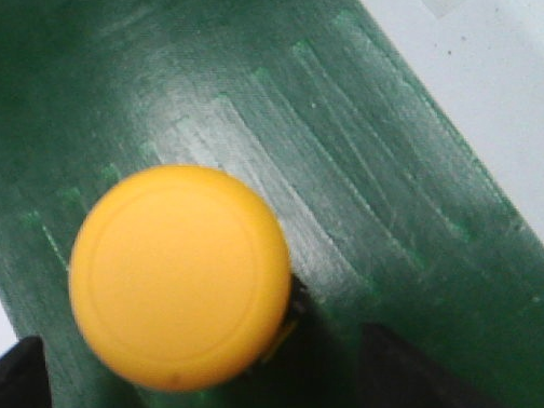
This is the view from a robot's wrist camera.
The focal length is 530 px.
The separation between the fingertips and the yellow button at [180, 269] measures 3.1 cm.
